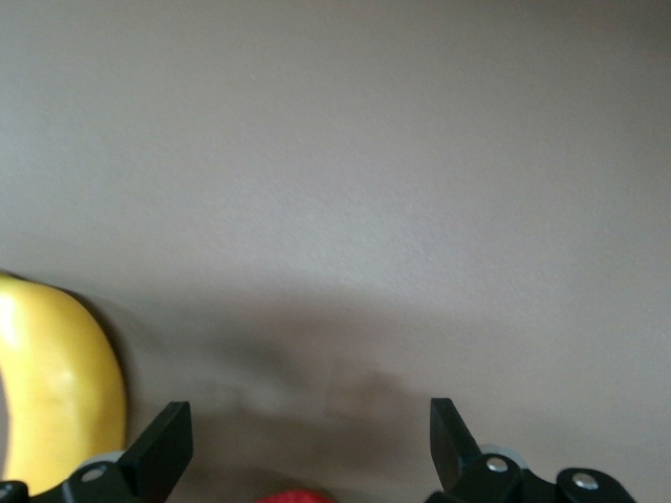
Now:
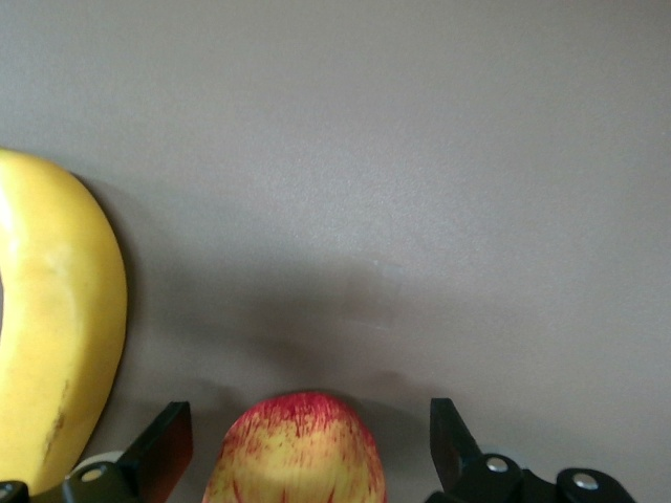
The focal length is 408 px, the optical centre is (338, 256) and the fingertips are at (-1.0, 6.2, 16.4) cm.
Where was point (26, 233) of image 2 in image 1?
[33, 366]
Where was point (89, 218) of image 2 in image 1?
[90, 344]
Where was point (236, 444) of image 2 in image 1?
out of view
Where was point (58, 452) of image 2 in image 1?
out of view
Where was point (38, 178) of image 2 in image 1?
[44, 312]
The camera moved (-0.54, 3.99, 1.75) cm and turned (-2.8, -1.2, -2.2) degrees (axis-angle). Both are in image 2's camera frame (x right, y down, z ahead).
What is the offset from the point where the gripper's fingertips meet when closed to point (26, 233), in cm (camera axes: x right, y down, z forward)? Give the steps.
In image 1: (33, 366)
Lens distortion: small
Corrected for the turn = (33, 366) rotated by (2.8, 1.2, 2.2) degrees = (46, 332)
Shift in y = 332 - 233 = 99 px
Pixels from centre = 332 - 256 = 76 px
Depth = (focal length * move down - pixels from centre * move ahead) / shift = (408 * 3.99 - 76 * 1.75) / 99 = (1627.92 - 133) / 99 = 1494.92 / 99 = 15.1 cm
Right of the camera ~ -11.7 cm
Down from the camera ~ -0.9 cm
Offset = (right, down, depth) - fingertips = (-11.7, -0.9, 15.1) - (-1.0, 6.2, 16.4) = (-10.7, -7.1, -1.3) cm
Would closing now pinch that exact spot? no
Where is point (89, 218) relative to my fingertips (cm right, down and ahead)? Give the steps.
In image 1: (90, 344)
Lens distortion: small
Corrected for the turn = (90, 344) rotated by (2.8, 1.2, 2.2) degrees = (101, 313)
Shift in y = 313 - 218 = 95 px
Pixels from centre = 313 - 256 = 57 px
Depth = (focal length * move down - pixels from centre * move ahead) / shift = (408 * 3.99 - 57 * 1.75) / 95 = (1627.92 - 99.75) / 95 = 1528.17 / 95 = 16.1 cm
Right of the camera = (x - centre x) * depth / focal length = (89 - 338) * 16.1 / 408 = -9.8 cm
Down from the camera = (y - centre y) * depth / focal length = (218 - 256) * 16.1 / 408 = -1.5 cm
Offset = (right, down, depth) - fingertips = (-9.8, -1.5, 16.1) - (-1.0, 6.2, 16.4) = (-8.8, -7.7, -0.3) cm
Would closing now pinch that exact spot? no
